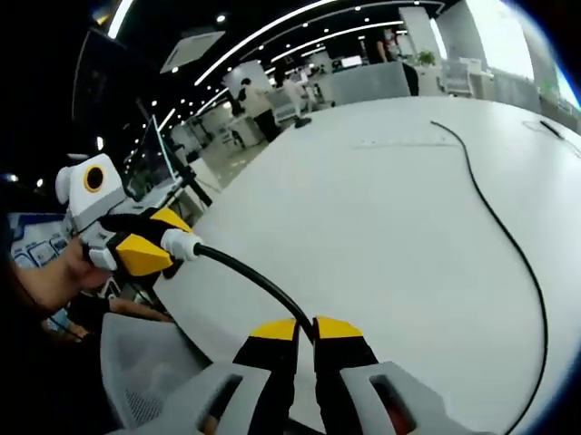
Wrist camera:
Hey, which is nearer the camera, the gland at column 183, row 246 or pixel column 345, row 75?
Should be the gland at column 183, row 246.
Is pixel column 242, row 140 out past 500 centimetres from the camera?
No.
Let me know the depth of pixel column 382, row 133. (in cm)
It's roughly 49.4 centimetres from the lens.
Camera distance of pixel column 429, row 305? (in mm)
That's 167 millimetres.
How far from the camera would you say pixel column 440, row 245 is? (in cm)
Approximately 20.8 centimetres.
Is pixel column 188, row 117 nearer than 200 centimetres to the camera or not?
No.
